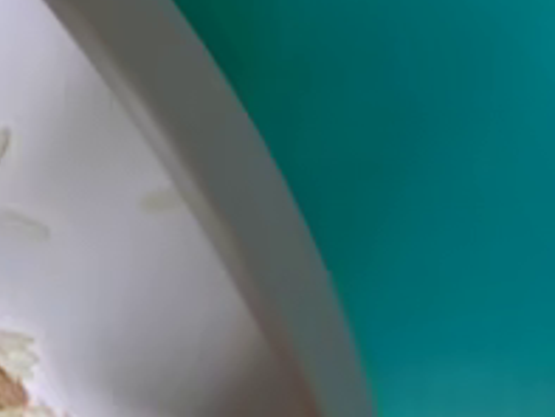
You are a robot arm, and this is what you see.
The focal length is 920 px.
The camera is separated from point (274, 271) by 0.083 meters.
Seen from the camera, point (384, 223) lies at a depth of 0.253 meters.
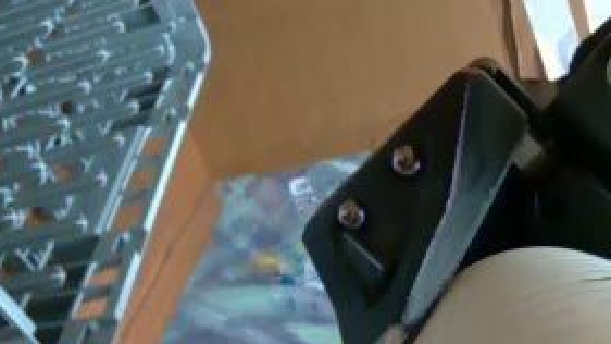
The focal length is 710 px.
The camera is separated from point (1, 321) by 0.433 meters.
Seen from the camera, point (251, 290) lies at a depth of 1.090 meters.
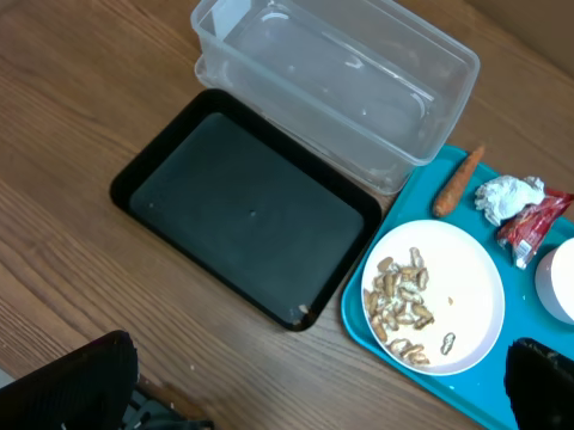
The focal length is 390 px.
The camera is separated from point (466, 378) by 0.451 meters.
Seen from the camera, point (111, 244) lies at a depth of 0.454 meters.
